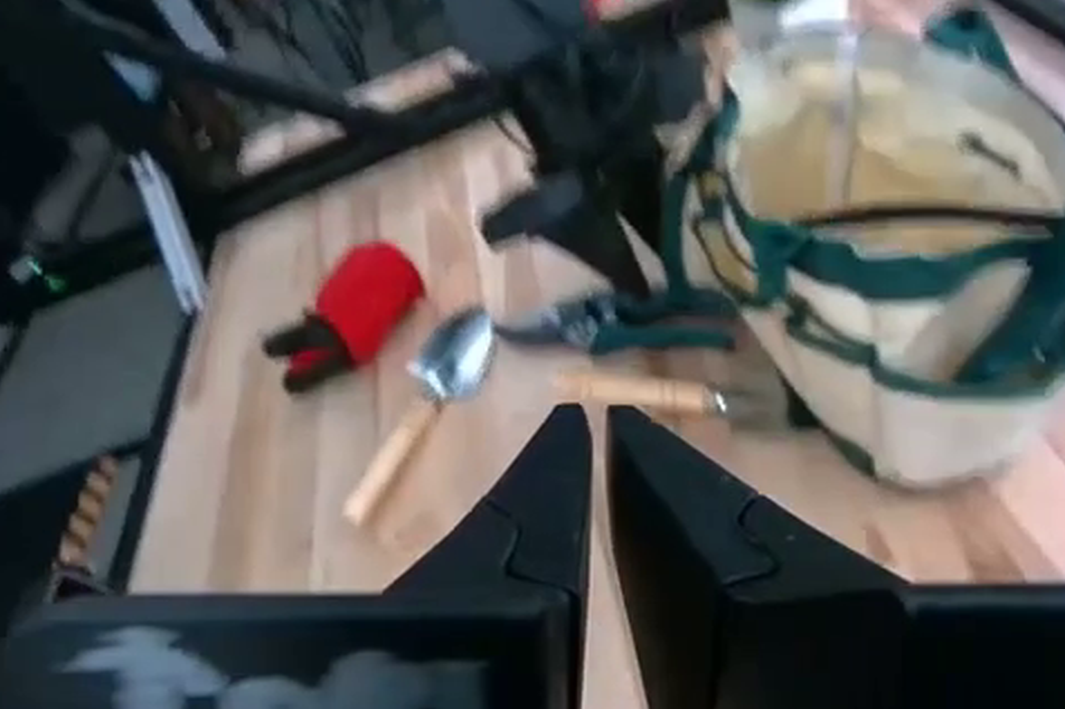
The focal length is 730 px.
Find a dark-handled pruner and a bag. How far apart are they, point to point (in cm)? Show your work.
Dark-handled pruner: at (605, 323), depth: about 46.4 cm
Bag: at (998, 282), depth: about 25.1 cm
Offset in the image plane: about 11.9 cm
Depth offset = 46.4 - 25.1 = 21.3 cm
Distance = sqrt(offset in the image plane^2 + depth offset^2) = sqrt(11.9^2 + 21.3^2) = 24.4 cm
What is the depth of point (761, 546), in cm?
6.4
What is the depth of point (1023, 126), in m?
0.30
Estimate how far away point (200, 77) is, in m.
0.64
